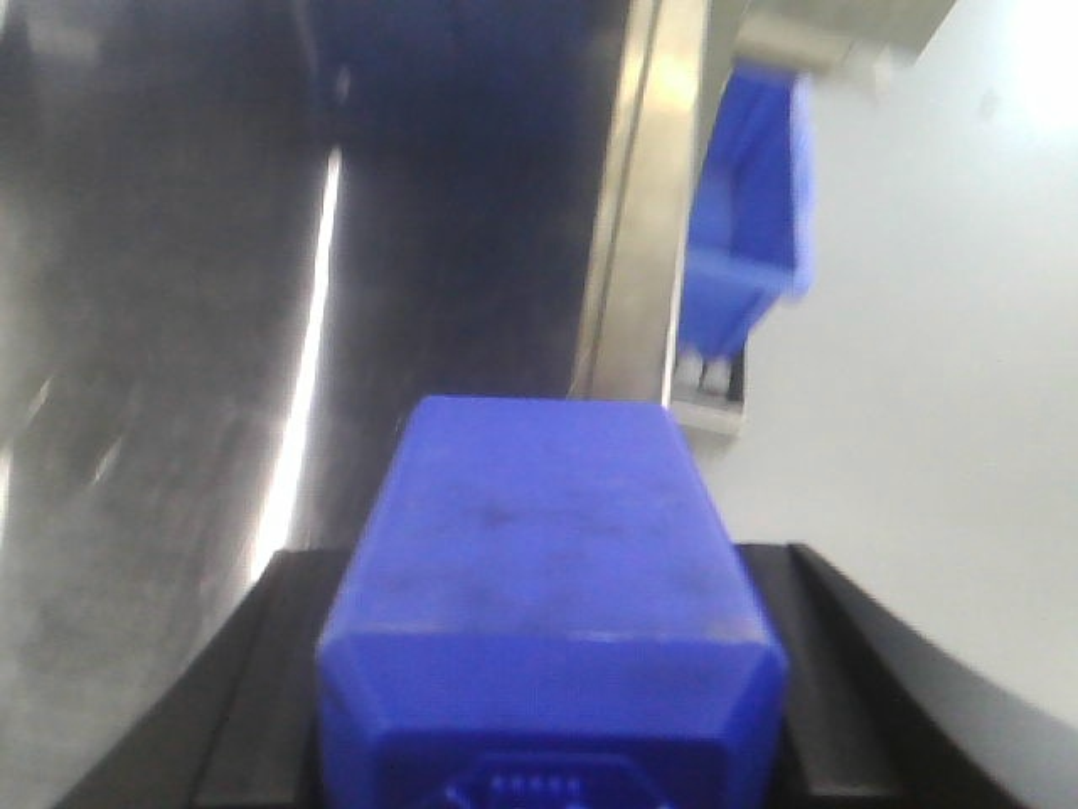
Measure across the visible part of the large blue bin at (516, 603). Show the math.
True size ~ 3.8 cm
Edges: (336, 603), (758, 603)
Size in the image = 758 - 336 = 422 px
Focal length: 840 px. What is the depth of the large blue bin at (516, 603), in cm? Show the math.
Distance = focal length * true size / size in the image = 840 * 3.8 / 422 = 7.6 cm
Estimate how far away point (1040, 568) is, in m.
1.089
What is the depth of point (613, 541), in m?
0.087
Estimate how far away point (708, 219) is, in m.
1.078
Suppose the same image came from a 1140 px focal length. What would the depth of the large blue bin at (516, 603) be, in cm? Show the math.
Distance = focal length * true size / size in the image = 1140 * 3.8 / 422 = 10.3 cm
